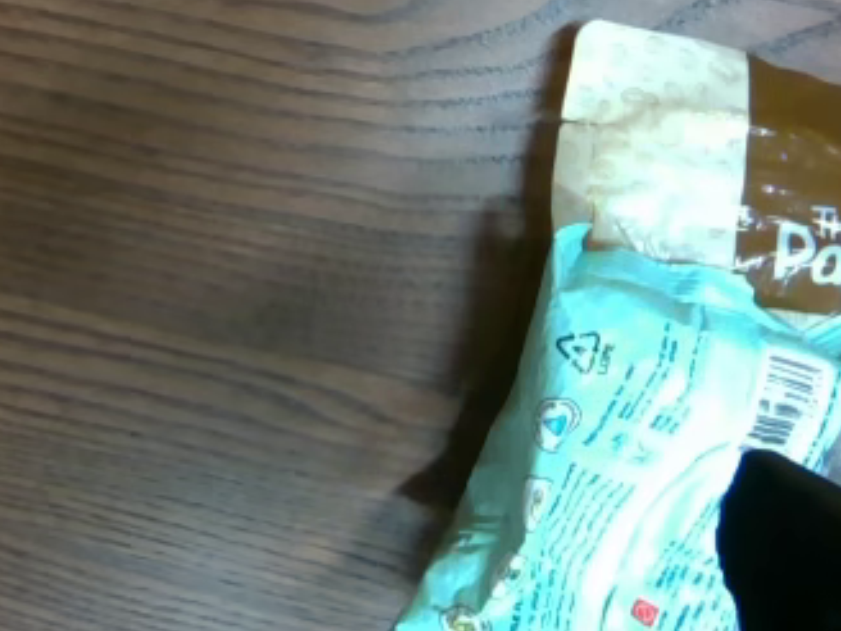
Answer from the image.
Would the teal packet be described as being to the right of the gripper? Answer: yes
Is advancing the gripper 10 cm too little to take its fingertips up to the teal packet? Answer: no
